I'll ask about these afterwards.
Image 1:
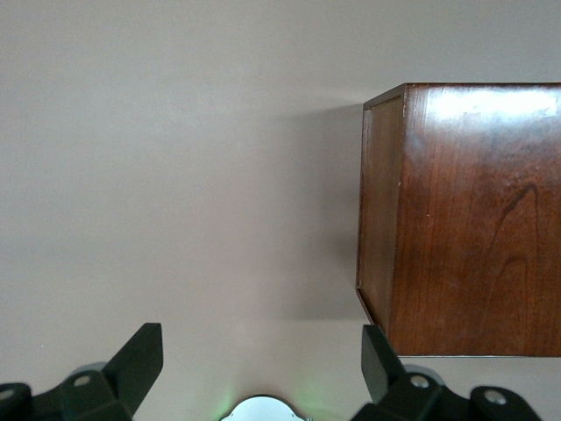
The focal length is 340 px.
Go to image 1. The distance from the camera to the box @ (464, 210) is 404 mm.
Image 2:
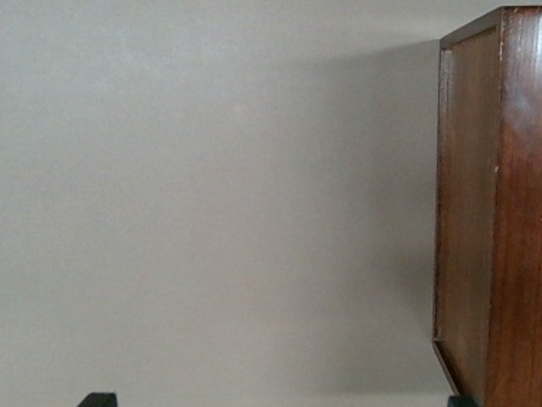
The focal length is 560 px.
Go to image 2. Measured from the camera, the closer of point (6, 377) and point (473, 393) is point (473, 393).
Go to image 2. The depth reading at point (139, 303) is 661 mm.
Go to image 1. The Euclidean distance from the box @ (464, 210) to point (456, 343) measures 176 mm.
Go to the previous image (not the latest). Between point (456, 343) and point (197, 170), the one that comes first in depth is point (456, 343).
